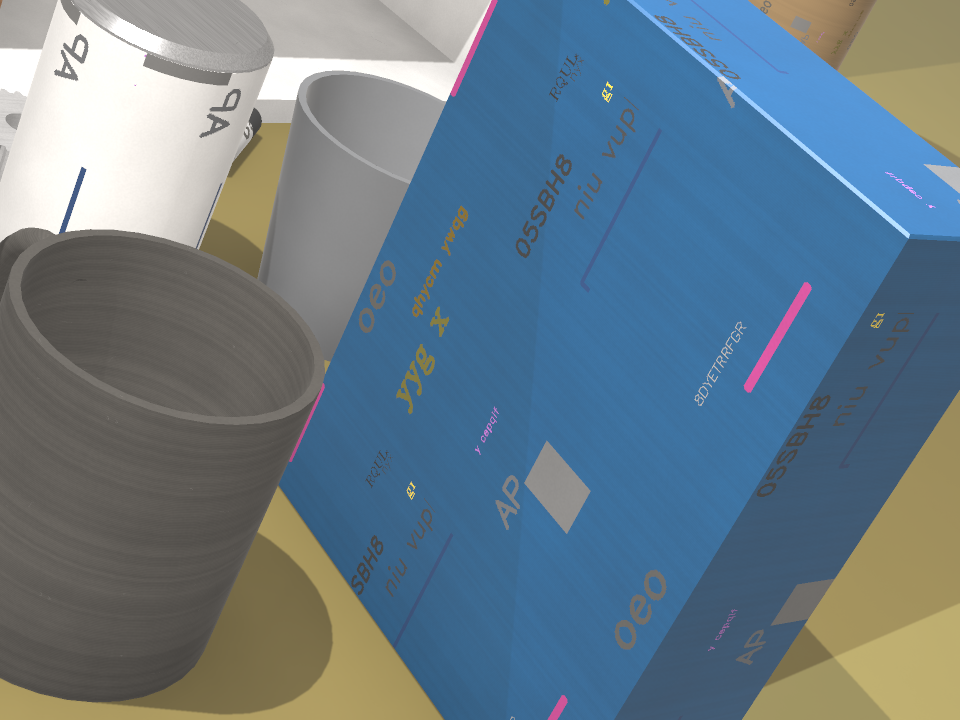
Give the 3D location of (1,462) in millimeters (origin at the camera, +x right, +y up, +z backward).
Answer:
(-121, -26, -447)

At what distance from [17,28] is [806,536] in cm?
45.7

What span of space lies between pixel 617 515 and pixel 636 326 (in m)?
0.051

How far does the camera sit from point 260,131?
815 millimetres

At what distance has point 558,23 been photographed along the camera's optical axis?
487mm

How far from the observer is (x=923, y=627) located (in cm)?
69.0

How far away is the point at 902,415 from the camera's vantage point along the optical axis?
1.494 feet

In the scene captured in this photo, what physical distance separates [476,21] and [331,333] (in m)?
0.329

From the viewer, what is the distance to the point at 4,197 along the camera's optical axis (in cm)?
62.2

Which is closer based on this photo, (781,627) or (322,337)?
(781,627)

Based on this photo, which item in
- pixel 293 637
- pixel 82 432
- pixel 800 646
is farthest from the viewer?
pixel 800 646

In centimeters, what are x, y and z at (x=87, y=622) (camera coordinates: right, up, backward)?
(-10.2, -6.8, -46.0)

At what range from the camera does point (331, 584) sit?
56.1 centimetres

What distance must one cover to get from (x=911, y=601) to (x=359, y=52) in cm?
40.2

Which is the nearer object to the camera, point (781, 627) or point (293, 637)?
point (781, 627)

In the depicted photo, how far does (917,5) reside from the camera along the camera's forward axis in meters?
1.591

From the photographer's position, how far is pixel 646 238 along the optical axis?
1.521ft

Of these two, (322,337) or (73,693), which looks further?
(322,337)

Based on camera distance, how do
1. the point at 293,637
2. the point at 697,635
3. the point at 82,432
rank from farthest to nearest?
the point at 293,637
the point at 697,635
the point at 82,432

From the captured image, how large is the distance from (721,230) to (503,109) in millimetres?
90

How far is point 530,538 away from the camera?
499 millimetres

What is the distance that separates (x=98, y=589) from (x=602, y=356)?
0.145 m

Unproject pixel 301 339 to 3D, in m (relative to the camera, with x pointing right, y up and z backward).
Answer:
(-0.049, 0.006, -0.487)
